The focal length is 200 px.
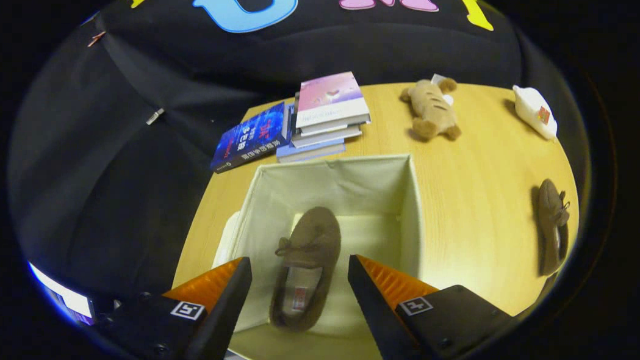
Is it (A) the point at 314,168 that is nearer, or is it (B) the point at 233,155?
(A) the point at 314,168

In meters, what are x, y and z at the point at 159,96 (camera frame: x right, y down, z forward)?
(-0.706, -0.440, 0.606)

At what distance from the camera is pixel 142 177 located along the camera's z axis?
58.0cm

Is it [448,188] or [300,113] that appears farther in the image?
[300,113]

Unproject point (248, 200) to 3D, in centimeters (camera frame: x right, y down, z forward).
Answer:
(-8.6, 2.9, 23.1)

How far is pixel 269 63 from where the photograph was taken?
0.594 meters

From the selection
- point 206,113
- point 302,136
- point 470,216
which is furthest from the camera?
point 206,113

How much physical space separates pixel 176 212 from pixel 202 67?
28.85 inches

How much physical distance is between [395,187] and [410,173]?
53mm

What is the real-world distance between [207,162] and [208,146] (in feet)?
0.328

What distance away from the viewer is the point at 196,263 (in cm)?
40.5

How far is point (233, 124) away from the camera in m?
0.893

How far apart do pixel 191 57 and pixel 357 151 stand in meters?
0.758

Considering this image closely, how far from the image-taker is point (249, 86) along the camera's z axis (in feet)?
2.269

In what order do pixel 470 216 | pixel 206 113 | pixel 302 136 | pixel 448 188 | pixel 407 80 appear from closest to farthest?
pixel 470 216 → pixel 448 188 → pixel 302 136 → pixel 407 80 → pixel 206 113

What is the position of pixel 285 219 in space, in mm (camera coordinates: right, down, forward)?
(-55, 75, 316)

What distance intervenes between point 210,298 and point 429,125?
46.4cm

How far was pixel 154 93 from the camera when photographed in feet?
1.889

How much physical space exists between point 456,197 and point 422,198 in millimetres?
73

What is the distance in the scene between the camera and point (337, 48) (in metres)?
0.526

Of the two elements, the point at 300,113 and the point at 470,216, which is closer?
the point at 470,216

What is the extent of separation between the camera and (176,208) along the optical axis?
0.726 metres

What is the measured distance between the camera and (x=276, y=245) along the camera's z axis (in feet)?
0.912
